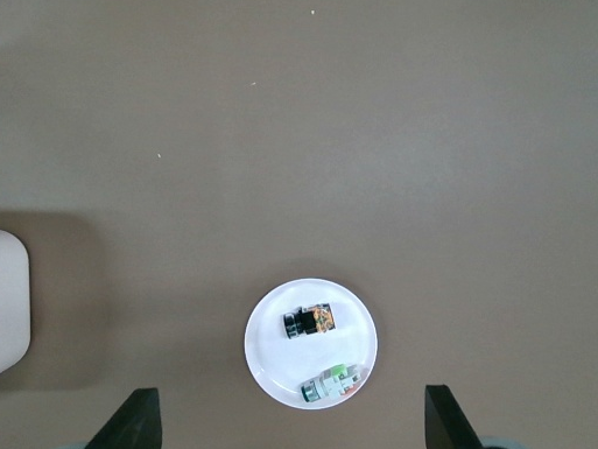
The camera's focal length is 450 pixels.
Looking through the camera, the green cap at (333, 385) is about 60.6 centimeters away.
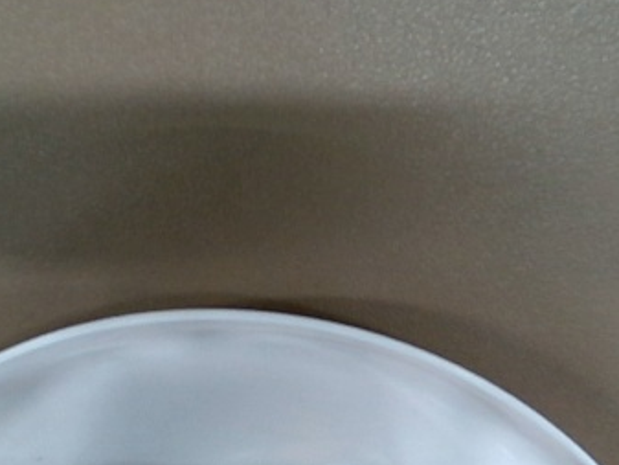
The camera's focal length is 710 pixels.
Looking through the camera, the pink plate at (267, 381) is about 13.2 centimeters away.
